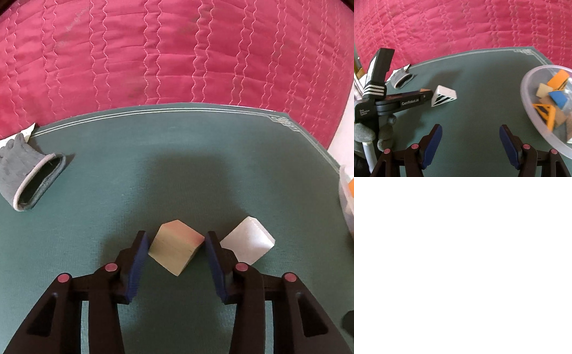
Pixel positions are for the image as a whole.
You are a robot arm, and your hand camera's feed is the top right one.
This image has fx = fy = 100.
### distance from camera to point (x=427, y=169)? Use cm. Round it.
11

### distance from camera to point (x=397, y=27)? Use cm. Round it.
40

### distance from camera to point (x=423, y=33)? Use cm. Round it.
42

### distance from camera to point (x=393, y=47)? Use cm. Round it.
47

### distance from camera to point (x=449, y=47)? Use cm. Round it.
46

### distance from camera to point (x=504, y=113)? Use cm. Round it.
16

